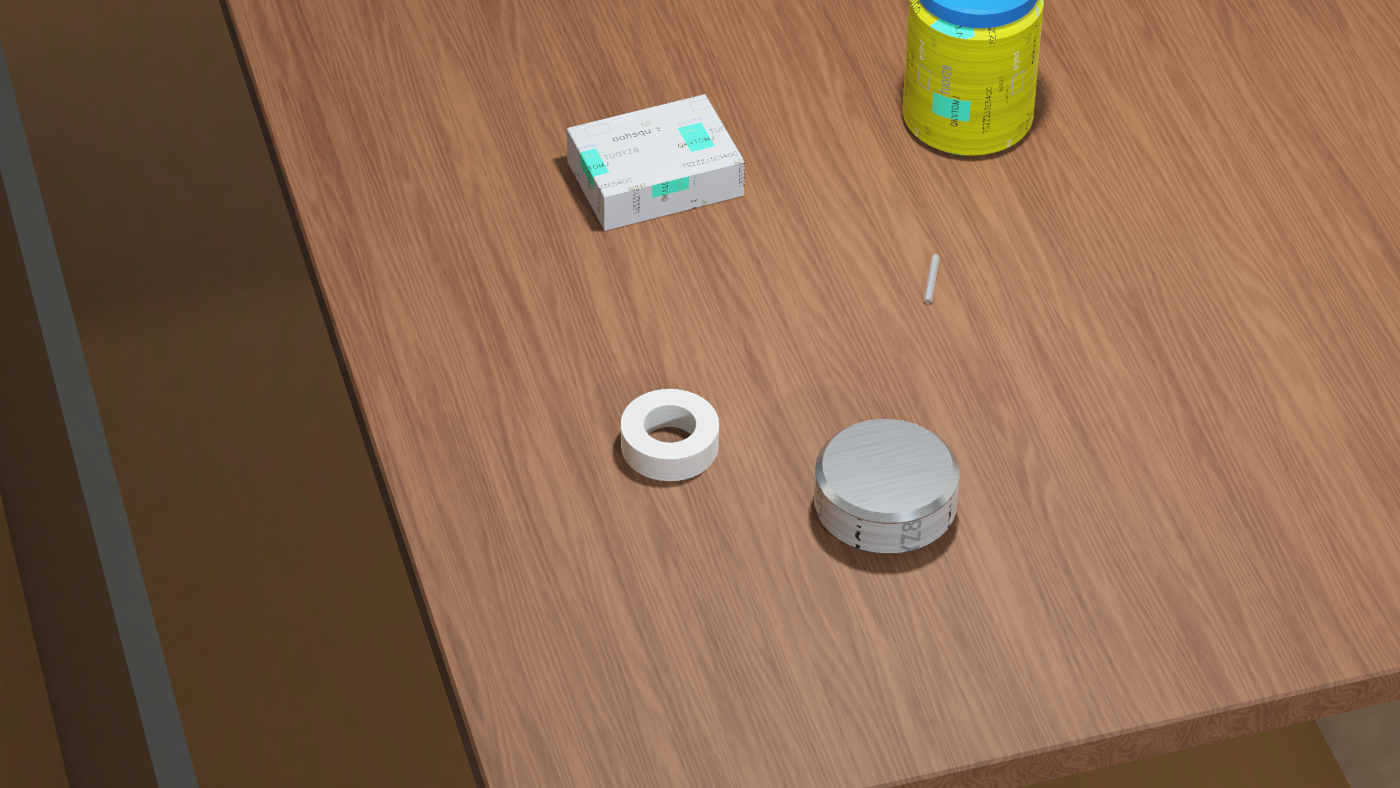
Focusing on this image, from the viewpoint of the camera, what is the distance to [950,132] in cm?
256.7

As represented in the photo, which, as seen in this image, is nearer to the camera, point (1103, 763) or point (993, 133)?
point (1103, 763)

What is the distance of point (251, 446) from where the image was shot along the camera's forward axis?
3633 millimetres

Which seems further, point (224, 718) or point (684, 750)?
point (224, 718)

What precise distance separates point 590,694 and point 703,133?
0.453 m

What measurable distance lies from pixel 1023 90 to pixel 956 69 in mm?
55

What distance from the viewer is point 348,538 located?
3553 millimetres

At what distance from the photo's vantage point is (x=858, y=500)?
2.319 meters

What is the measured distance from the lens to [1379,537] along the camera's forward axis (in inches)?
92.53

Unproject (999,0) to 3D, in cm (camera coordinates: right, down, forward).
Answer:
(18.9, -24.8, 250.5)

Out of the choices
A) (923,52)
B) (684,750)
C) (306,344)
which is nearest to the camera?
(684,750)

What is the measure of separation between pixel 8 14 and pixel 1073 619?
6.742 ft

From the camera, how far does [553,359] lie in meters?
2.450

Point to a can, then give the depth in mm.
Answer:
(886, 486), 2328 mm

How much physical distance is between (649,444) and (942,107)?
0.338 meters

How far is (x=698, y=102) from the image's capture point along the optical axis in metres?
2.575

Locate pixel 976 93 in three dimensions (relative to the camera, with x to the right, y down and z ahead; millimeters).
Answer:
(177, -192, 2540)

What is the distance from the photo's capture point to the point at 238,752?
3377 millimetres
